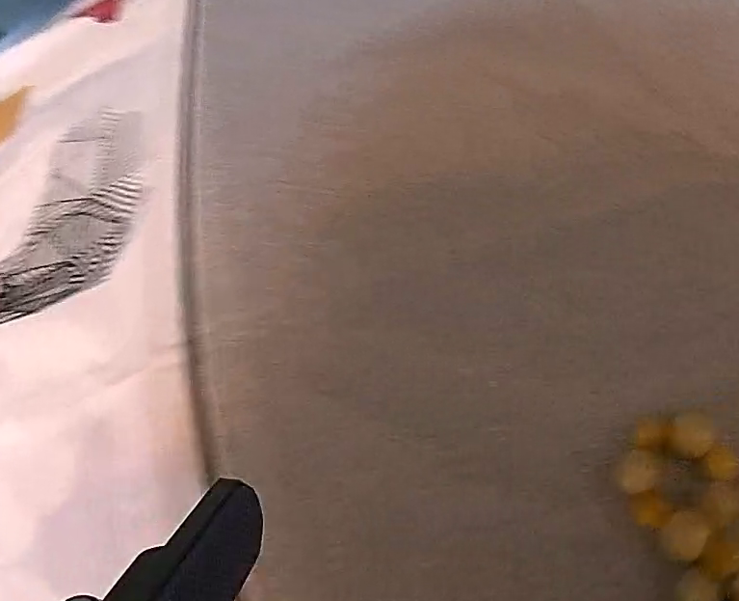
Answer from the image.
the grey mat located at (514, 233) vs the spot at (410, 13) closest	The grey mat located at (514, 233)
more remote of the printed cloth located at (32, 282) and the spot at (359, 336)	The printed cloth located at (32, 282)
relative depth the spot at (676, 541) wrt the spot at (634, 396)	-3.2cm
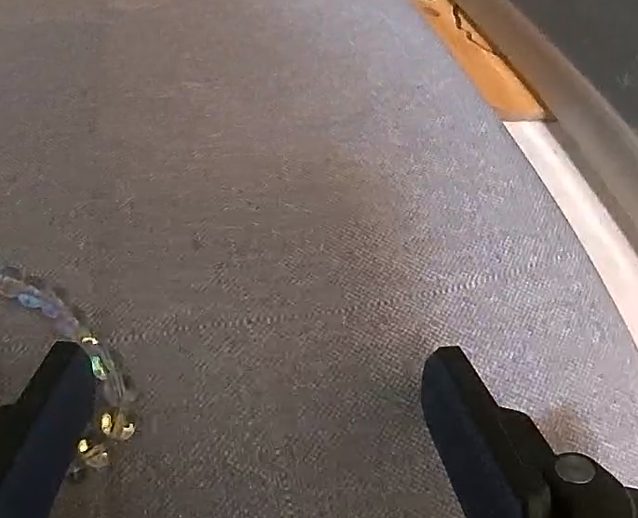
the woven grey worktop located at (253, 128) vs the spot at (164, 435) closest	The spot at (164, 435)
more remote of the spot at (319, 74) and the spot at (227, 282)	The spot at (319, 74)
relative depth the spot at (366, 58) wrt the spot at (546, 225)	4.0cm
